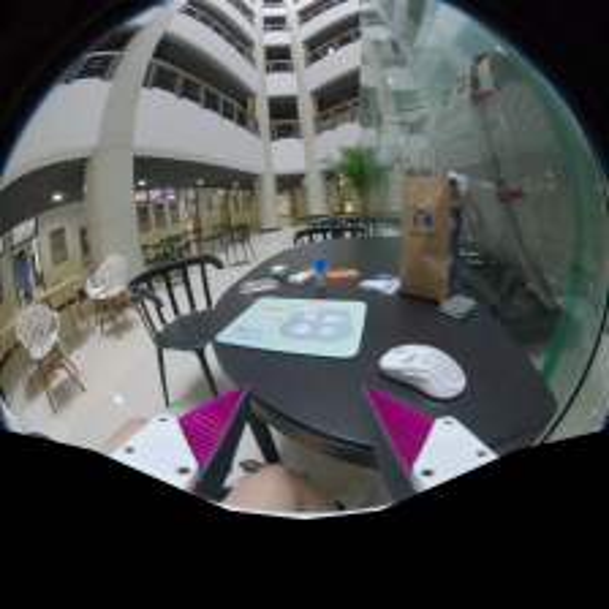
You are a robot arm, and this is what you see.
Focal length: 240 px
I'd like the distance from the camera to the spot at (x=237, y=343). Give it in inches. Close to 16.0 in.
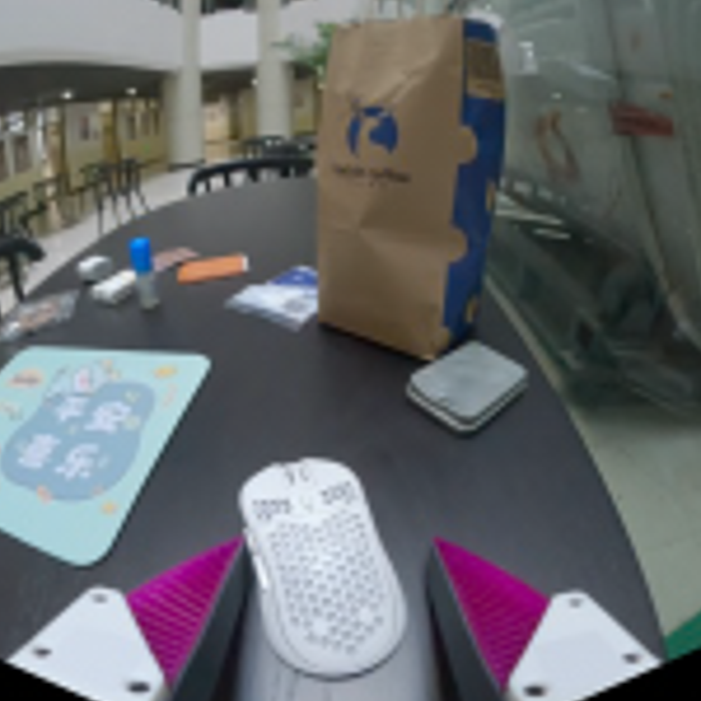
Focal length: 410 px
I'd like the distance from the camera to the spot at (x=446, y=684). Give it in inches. Close to 5.1 in.
